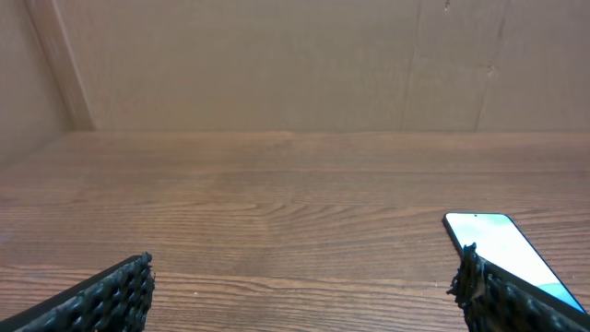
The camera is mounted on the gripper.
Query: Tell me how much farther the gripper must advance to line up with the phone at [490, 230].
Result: approximately 8.0in
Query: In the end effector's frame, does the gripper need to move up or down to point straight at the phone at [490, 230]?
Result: down
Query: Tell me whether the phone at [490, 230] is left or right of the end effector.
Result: right
